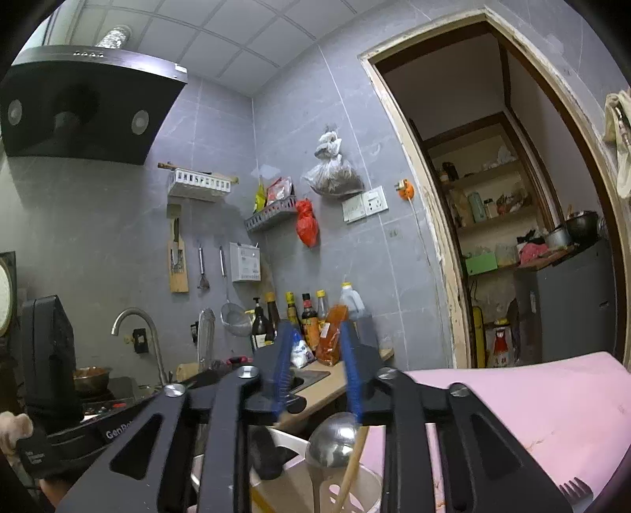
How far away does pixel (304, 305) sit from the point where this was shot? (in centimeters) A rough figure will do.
Pixel (304, 305) sits about 94 cm away.

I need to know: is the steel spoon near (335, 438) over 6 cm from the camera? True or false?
true

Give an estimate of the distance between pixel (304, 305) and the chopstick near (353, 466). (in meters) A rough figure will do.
Approximately 0.85 m.

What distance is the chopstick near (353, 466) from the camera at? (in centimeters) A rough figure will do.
Looks like 9 cm.

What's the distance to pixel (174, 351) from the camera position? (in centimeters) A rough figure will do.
I'd estimate 71 cm.

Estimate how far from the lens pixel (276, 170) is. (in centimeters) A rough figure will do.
113 cm, roughly.

